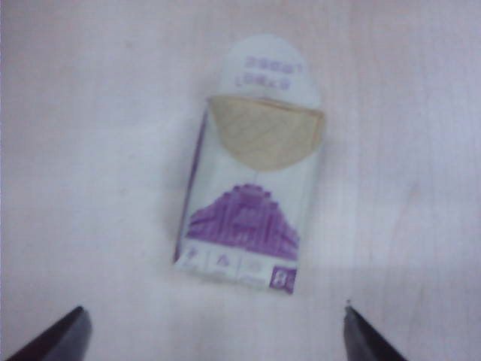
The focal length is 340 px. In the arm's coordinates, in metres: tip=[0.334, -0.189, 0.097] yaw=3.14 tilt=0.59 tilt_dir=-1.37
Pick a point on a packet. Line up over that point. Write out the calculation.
Packet: pixel (248, 210)
Where the gripper would land: (238, 282)
Gap right in the image ≈ 0.004 m
Gap up in the image ≈ 0.029 m
Image right, in the arm's axes = (cos(yaw), sin(yaw)) = (cos(3.14), sin(3.14)) = (-1.000, 0.002)
Image up, in the arm's axes = (-sin(yaw), cos(yaw)) = (-0.002, -1.000)
Move = gap right · image right + gap up · image up = 0.004 · (-1.000, 0.002) + 0.029 · (-0.002, -1.000) = (-0.004, -0.029) m
Goal = tip + move = (0.334, -0.189) + (-0.004, -0.029) = (0.330, -0.218) m
Distance to move = √((-0.004)² + (-0.029)²) = 0.029 m
Lined up to begin with (within 0.02 m)? 0.029 ≥ 0.02, so no
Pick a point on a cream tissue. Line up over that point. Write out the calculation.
Cream tissue: pixel (267, 139)
Where the gripper would land: (238, 282)
Gap right in the image ≈ 0.011 m
Gap up in the image ≈ 0.059 m
Image right, in the arm's axes = (cos(yaw), sin(yaw)) = (cos(3.14), sin(3.14)) = (-1.000, 0.002)
Image up, in the arm's axes = (-sin(yaw), cos(yaw)) = (-0.002, -1.000)
Move = gap right · image right + gap up · image up = 0.011 · (-1.000, 0.002) + 0.059 · (-0.002, -1.000) = (-0.011, -0.059) m
Goal = tip + move = (0.334, -0.189) + (-0.011, -0.059) = (0.323, -0.248) m
Distance to move = √((-0.011)² + (-0.059)²) = 0.060 m
Lined up to begin with (within 0.02 m)? 0.060 ≥ 0.02, so no
